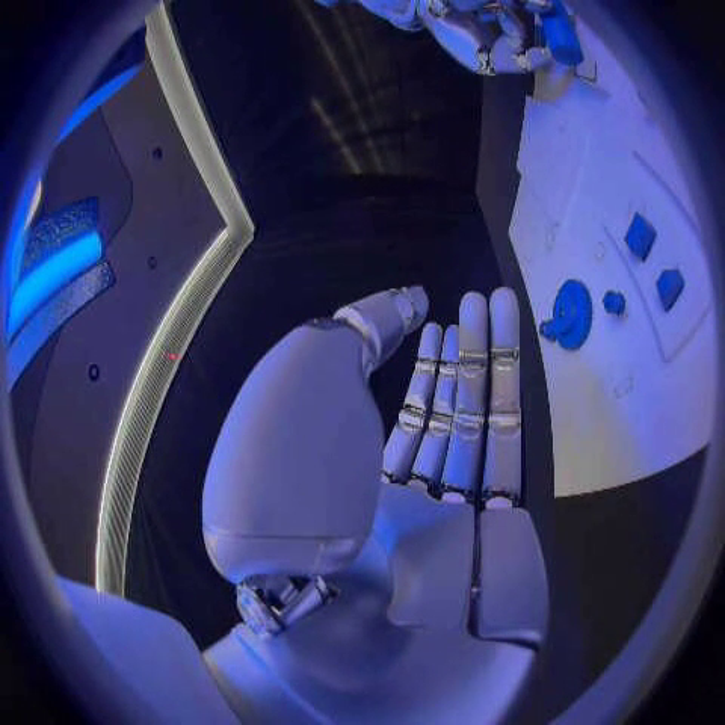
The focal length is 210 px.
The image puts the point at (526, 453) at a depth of 257 millimeters.
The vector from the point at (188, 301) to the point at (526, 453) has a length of 1889 millimeters.
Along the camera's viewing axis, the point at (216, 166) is 1348 millimeters out.
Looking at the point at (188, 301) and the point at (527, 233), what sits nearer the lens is the point at (527, 233).
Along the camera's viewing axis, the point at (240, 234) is 1663 millimeters out.
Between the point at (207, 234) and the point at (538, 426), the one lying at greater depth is the point at (207, 234).
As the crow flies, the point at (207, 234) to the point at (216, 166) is 634 millimeters.
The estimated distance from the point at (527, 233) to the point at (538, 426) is 248 millimeters.
